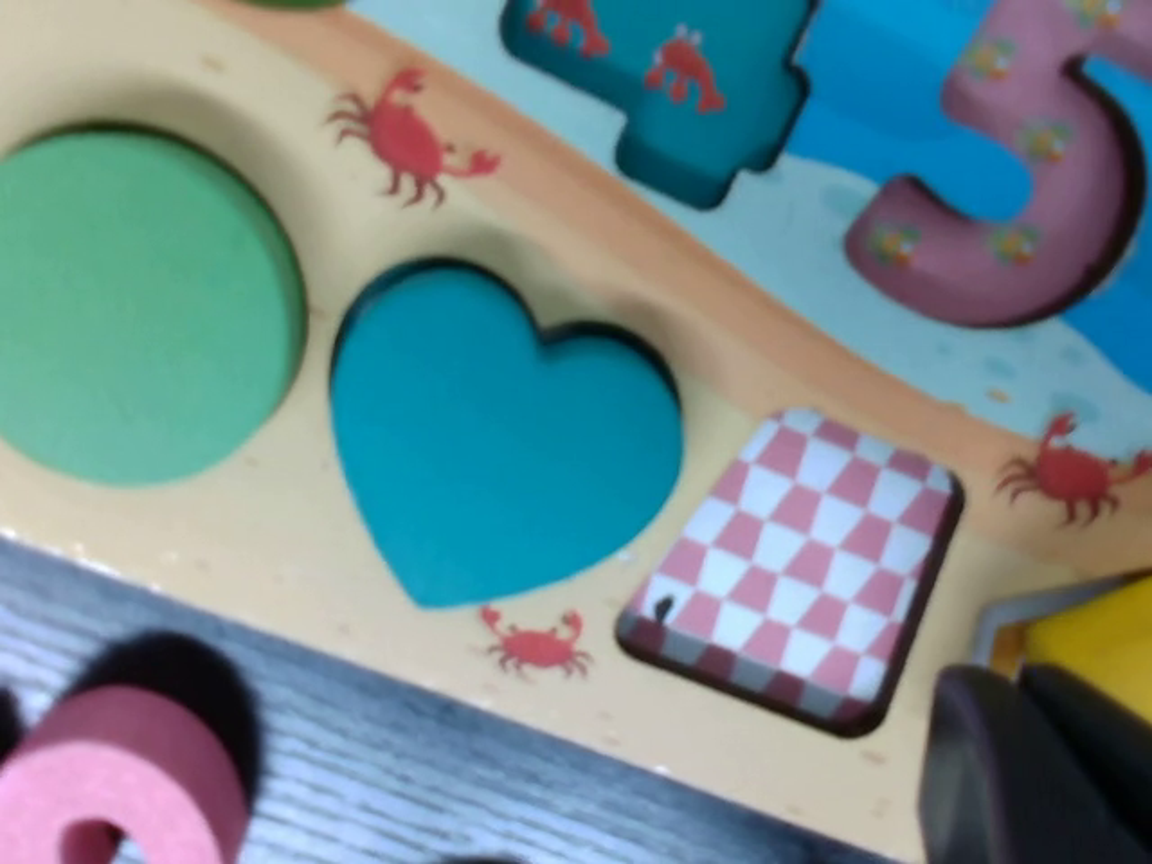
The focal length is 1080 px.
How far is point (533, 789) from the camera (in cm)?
13.8
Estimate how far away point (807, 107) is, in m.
0.11
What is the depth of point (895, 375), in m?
0.12
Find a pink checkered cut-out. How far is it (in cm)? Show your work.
Position in the image: (789, 576)
Edge pixels: (736, 689), (849, 428)
Size in the image = √((849 - 736)² + (689 - 428)²) = 284 px
Actual size ≈ 3.5 cm
Distance from the camera = focal length · actual size / size in the image = 1080 · 3.5 / 284 = 13.3 cm
